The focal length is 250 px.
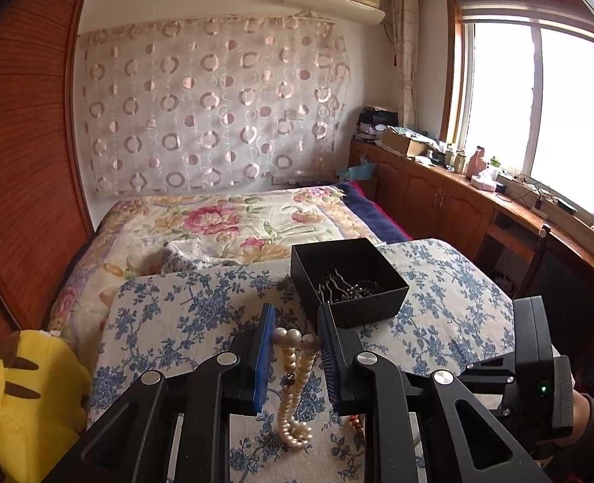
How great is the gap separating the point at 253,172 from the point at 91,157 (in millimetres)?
1476

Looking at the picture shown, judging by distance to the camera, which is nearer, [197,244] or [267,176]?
[197,244]

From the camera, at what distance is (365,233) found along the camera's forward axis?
1.152m

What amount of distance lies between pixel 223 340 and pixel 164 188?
6.544ft

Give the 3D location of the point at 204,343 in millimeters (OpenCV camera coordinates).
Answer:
(-115, 125, 279)

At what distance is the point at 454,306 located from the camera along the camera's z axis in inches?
13.87

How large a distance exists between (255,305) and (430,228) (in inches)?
61.56

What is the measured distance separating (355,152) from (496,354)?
2.229 m

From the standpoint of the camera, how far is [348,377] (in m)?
0.072

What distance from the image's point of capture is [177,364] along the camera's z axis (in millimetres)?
247

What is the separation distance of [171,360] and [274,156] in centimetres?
206.3

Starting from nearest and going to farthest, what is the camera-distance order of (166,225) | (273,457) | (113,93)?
(273,457) < (166,225) < (113,93)

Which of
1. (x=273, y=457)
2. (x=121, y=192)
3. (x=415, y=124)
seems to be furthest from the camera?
(x=415, y=124)

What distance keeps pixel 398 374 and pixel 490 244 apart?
1632 millimetres

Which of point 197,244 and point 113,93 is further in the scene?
point 113,93

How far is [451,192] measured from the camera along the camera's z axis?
1336 mm

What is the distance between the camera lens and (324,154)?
86.62 inches

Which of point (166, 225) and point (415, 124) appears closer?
point (166, 225)

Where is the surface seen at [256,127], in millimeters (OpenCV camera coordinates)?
(-340, -951, 1931)

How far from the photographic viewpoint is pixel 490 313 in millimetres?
333

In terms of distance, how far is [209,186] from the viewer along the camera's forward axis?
2046 mm

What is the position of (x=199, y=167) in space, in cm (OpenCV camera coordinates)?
(-81.0, -62.3, 192.8)

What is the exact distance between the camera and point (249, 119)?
73.74 inches
